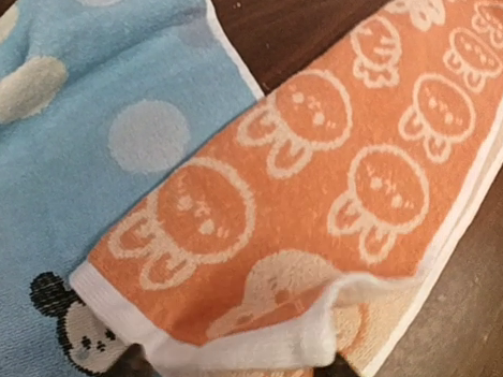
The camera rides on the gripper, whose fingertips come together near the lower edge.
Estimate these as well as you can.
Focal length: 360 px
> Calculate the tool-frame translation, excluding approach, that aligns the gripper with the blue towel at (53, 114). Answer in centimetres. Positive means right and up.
(-10.3, 4.1)
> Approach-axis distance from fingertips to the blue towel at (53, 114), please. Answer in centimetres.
12.4
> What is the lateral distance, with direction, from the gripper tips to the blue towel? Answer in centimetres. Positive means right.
-10.3
